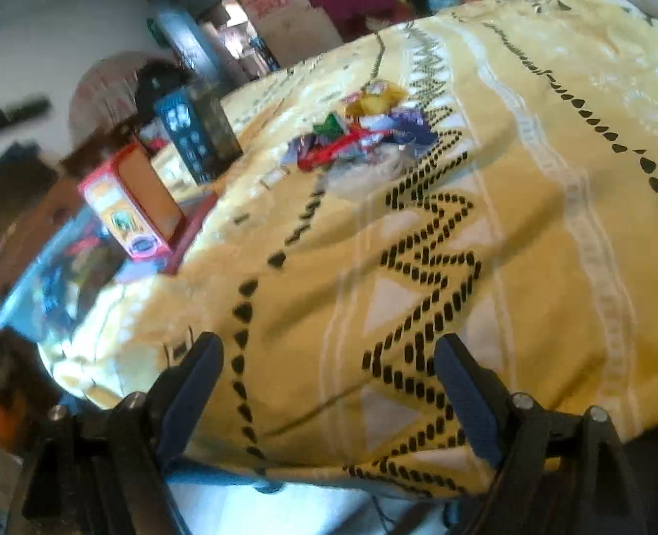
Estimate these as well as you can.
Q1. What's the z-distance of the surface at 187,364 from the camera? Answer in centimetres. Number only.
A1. 9

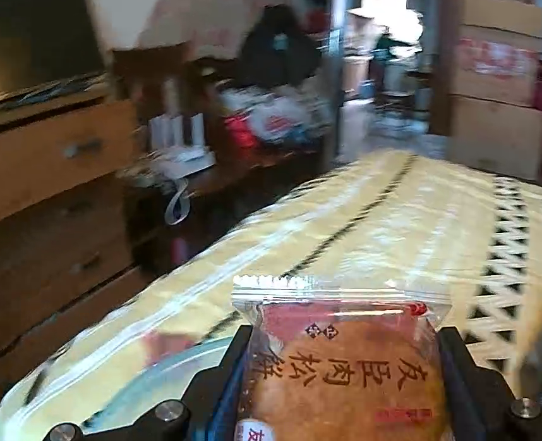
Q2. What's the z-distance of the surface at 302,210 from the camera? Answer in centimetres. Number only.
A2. 87

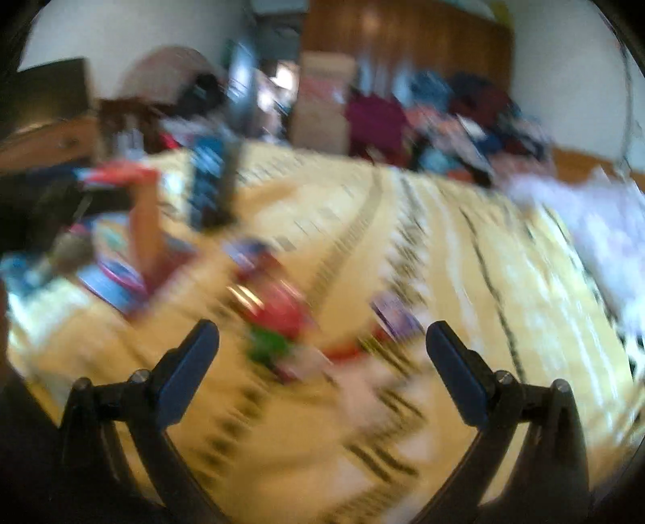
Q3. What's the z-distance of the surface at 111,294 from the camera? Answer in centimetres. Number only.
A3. 23

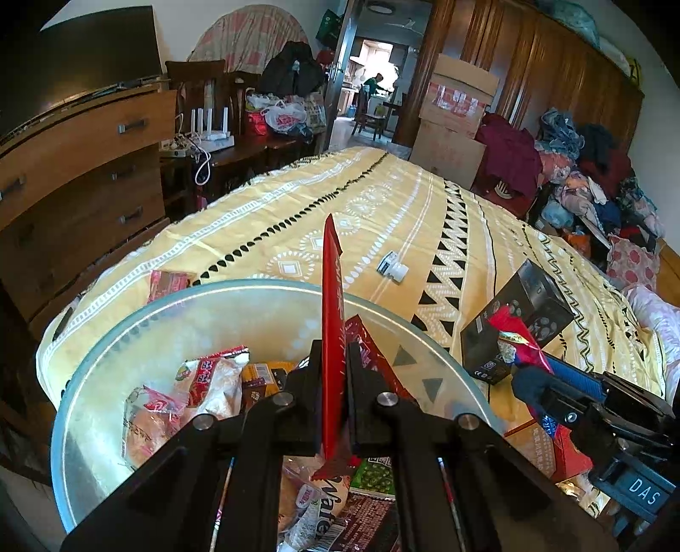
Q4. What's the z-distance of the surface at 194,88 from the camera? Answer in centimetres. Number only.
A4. 96

